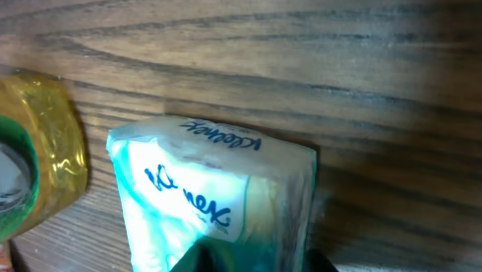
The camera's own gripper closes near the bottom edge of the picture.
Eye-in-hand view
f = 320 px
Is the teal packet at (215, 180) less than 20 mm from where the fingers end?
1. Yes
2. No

2.

